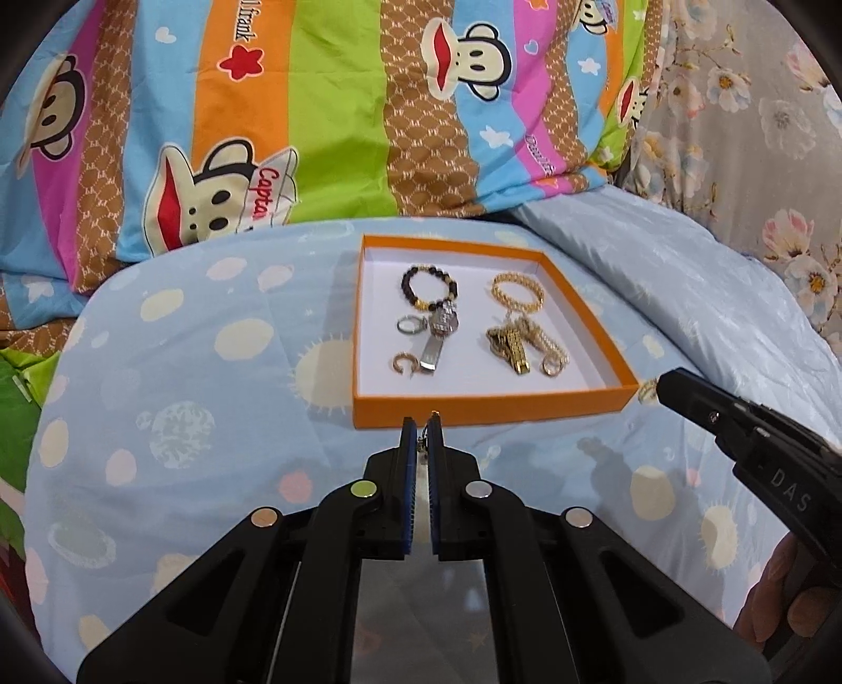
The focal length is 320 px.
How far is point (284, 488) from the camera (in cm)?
15.0
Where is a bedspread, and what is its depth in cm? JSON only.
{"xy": [184, 369], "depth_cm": 19.2}
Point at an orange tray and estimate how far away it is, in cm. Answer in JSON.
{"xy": [489, 407], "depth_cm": 18.4}
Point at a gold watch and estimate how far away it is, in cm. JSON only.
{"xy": [509, 347], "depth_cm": 24.3}
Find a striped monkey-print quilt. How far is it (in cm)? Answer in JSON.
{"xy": [316, 116], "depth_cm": 34.0}
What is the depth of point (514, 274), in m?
0.34
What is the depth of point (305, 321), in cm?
24.7
